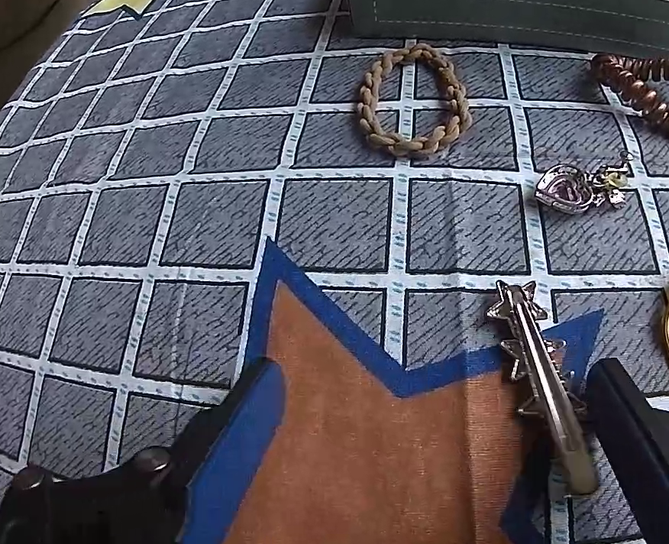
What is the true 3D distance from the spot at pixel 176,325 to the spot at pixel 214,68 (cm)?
approximately 13.5 centimeters
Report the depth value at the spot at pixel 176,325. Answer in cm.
approximately 14.5 centimeters
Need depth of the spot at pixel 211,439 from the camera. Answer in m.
approximately 0.086 meters
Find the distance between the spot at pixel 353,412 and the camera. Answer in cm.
approximately 12.0 centimeters
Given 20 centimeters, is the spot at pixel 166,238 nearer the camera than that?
yep
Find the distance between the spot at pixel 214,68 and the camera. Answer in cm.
approximately 21.3 centimeters
